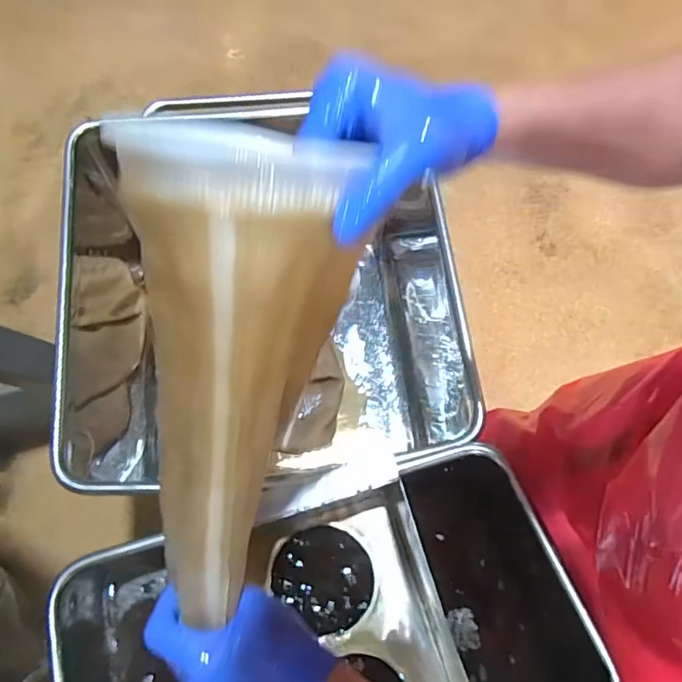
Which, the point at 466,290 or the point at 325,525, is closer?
the point at 325,525

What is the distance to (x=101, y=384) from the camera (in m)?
1.309

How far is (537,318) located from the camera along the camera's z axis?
1786mm

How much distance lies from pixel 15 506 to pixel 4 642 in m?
0.398

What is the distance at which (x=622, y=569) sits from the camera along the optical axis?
49.8 centimetres

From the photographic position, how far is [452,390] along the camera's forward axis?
4.692ft

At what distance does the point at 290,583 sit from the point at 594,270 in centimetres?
157.7

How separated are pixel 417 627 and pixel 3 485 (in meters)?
1.237

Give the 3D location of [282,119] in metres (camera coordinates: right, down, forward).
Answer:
(-0.115, -0.437, 1.026)

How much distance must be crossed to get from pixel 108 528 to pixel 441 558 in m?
1.124

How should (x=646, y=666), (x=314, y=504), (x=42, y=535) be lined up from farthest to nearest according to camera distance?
(x=42, y=535), (x=314, y=504), (x=646, y=666)

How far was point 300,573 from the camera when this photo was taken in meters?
0.883

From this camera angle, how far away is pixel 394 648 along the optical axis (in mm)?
859

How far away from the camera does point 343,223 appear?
0.275 metres

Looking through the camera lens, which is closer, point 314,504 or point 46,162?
point 314,504

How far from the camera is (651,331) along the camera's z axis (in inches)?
70.97

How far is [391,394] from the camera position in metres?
1.386

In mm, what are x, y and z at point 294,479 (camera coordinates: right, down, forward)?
(-69, 207, 778)

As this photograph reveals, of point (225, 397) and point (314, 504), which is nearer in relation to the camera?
point (225, 397)

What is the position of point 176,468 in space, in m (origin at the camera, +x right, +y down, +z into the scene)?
(-0.126, 0.098, 0.398)

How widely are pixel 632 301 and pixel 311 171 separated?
6.325 ft

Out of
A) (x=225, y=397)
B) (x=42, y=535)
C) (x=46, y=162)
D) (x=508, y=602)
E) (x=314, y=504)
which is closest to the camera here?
(x=225, y=397)

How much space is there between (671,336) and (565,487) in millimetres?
1377
